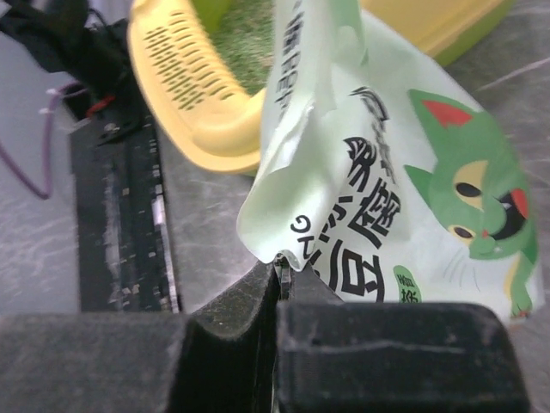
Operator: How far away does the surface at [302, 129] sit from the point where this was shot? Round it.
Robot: Approximately 13 centimeters.
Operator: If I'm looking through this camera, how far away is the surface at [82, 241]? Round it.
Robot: Approximately 44 centimeters.
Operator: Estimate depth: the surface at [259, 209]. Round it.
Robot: Approximately 13 centimeters.
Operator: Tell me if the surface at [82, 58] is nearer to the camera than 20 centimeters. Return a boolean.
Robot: False
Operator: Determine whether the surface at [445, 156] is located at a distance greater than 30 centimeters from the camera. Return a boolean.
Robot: False
